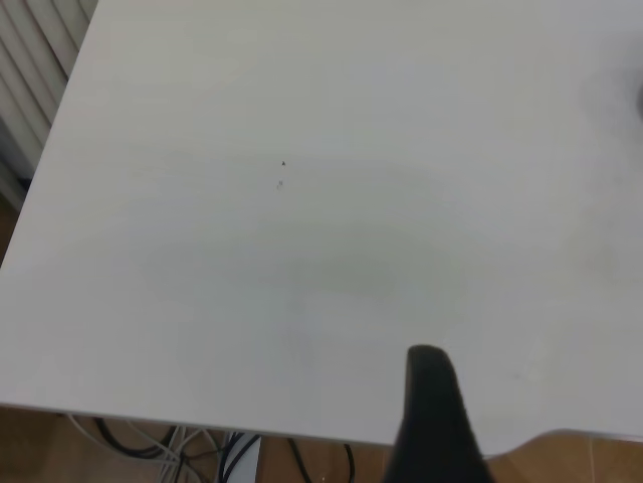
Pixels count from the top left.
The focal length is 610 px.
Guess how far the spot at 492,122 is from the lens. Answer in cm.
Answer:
Approximately 57.7 cm.
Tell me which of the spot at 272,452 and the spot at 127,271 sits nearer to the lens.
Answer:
The spot at 127,271 is closer to the camera.
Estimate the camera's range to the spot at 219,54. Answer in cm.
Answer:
Roughly 62.0 cm from the viewpoint.
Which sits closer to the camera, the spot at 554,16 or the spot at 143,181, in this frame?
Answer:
The nearer one is the spot at 143,181.
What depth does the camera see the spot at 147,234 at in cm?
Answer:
Close to 52.4 cm.
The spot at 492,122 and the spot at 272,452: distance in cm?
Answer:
They're about 81.1 cm apart.
